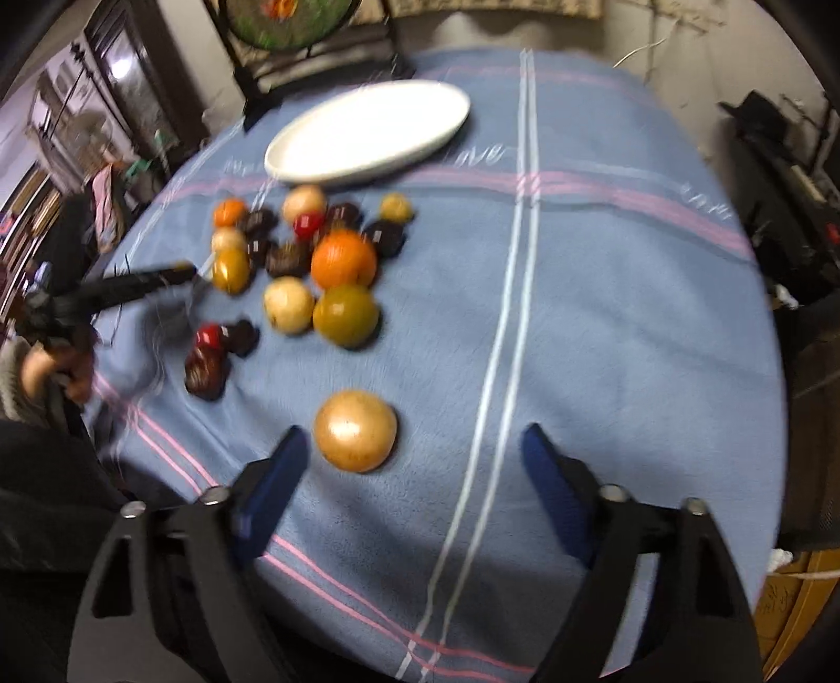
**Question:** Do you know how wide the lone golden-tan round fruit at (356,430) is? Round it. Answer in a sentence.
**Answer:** The span of the lone golden-tan round fruit at (356,430) from edge to edge is 0.05 meters.

